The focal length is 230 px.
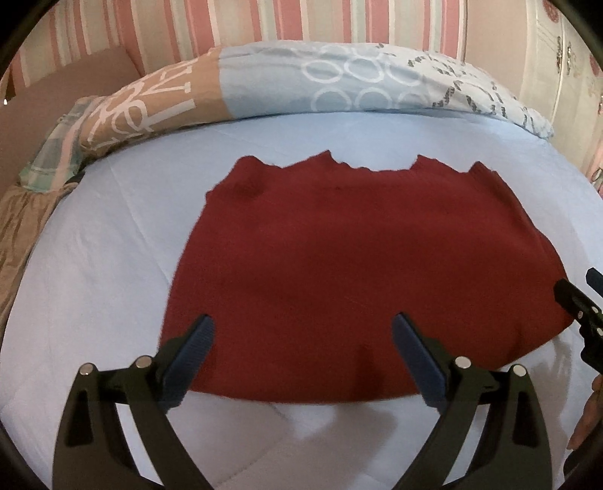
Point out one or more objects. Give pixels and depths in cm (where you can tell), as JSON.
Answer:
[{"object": "small red garment", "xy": [361, 271], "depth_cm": 17.8}, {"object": "pink-striped wall", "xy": [225, 26]}, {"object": "patterned duvet", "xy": [339, 78], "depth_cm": 41.5}, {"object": "pale blue bedsheet", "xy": [112, 264], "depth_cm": 23.8}]

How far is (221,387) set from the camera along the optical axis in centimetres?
13.2

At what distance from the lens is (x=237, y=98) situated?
43.4cm

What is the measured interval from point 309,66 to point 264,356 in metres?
0.556

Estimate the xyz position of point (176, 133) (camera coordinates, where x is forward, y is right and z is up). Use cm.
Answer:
(49.2, -32.8, 29.7)

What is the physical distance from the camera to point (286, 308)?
0.533 ft

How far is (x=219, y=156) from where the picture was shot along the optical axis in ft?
1.228

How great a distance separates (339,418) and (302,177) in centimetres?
25.2

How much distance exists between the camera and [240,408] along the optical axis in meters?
0.139

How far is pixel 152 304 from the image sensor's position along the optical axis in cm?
19.9

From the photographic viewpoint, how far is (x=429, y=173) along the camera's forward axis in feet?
0.897

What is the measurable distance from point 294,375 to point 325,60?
0.591m

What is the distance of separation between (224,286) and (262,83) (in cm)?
46.6

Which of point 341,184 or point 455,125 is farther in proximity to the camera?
point 455,125

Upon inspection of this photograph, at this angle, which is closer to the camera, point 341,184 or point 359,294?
point 359,294

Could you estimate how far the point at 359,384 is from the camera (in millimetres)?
130

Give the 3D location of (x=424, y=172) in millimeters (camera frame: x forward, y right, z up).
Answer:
(274, 167, 102)

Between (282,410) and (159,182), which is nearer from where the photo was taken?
(282,410)
